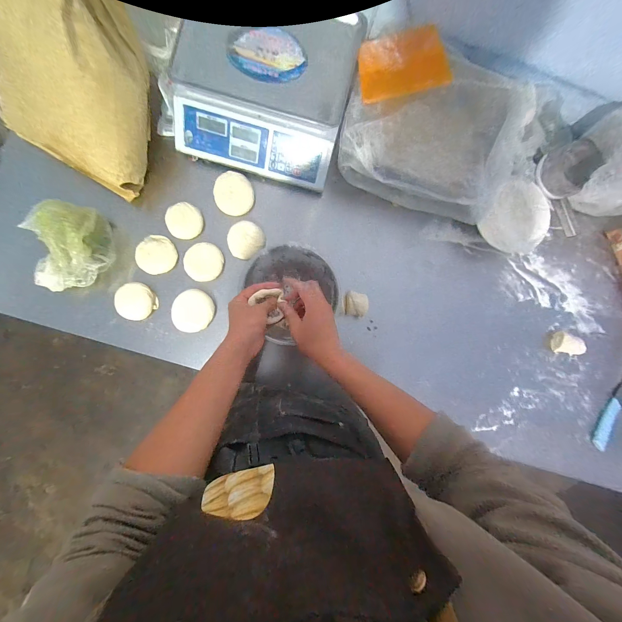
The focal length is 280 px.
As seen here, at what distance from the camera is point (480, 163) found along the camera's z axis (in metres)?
0.59

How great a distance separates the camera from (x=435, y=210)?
24.76 inches

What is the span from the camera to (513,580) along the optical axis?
0.596ft

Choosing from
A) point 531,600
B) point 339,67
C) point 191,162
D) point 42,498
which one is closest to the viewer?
point 531,600

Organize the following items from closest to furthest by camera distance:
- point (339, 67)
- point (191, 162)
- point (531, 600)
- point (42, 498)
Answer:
point (531, 600) < point (339, 67) < point (191, 162) < point (42, 498)

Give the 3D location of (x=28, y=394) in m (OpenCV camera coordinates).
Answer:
(-1.433, 0.421, 1.383)

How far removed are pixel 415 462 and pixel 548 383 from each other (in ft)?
1.85

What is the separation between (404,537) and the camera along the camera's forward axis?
209 mm

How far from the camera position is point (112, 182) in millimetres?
564

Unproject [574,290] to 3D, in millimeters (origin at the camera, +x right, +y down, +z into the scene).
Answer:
(662, -51, 722)

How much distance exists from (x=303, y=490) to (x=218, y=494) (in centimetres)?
9.2

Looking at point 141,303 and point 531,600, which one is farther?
point 141,303

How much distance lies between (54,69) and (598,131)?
1.04m

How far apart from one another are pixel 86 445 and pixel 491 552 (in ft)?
5.77

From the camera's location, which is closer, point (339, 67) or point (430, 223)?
point (339, 67)

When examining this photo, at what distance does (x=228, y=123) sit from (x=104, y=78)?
0.676 feet

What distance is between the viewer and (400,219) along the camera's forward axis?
674 millimetres

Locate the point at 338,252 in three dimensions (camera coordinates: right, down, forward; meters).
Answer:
(0.063, -0.139, 0.670)

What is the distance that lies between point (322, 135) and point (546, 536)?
0.67m

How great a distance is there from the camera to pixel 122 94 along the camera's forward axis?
48.1 cm

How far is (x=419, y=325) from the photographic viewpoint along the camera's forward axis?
673mm

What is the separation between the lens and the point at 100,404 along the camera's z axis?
1.38 metres
